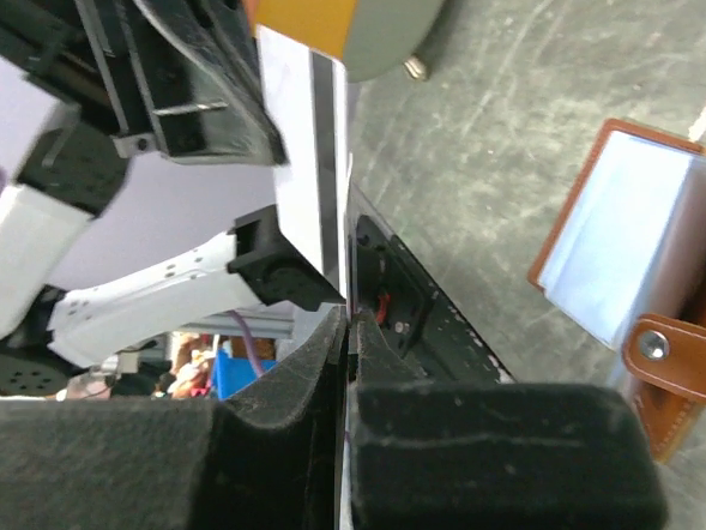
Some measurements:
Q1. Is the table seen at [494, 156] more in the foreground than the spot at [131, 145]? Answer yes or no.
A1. No.

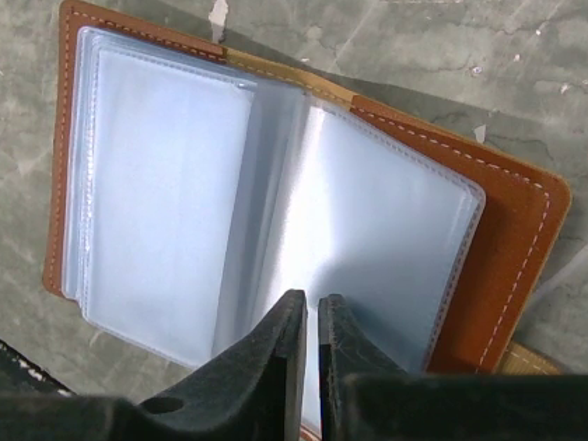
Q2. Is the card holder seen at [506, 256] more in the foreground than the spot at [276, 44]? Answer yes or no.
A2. Yes.

